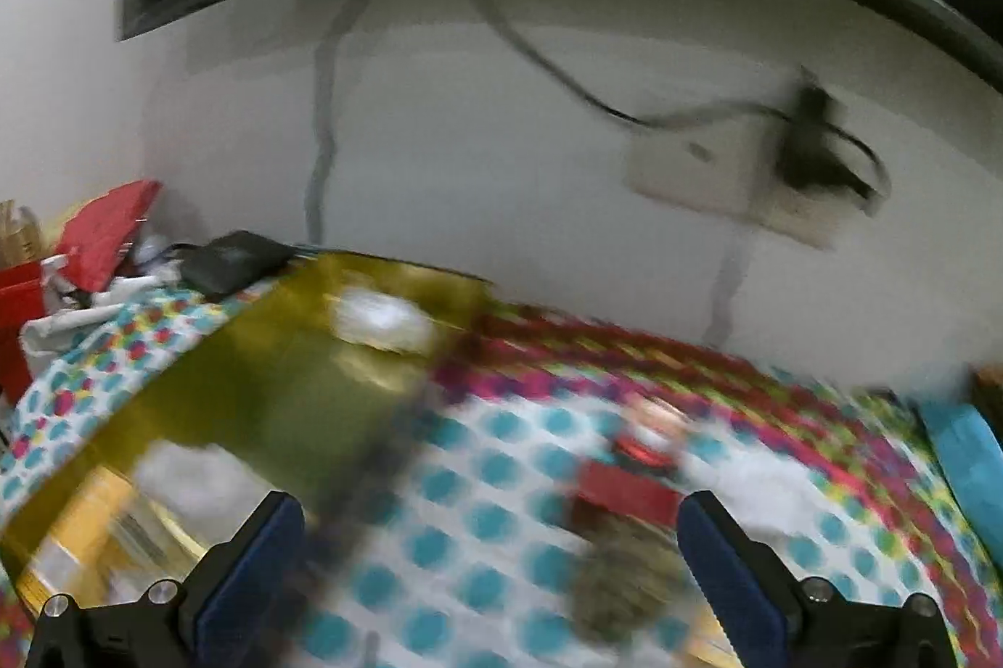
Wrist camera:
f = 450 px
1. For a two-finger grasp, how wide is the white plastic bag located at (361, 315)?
about 0.039 m
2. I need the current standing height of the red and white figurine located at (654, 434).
about 0.046 m
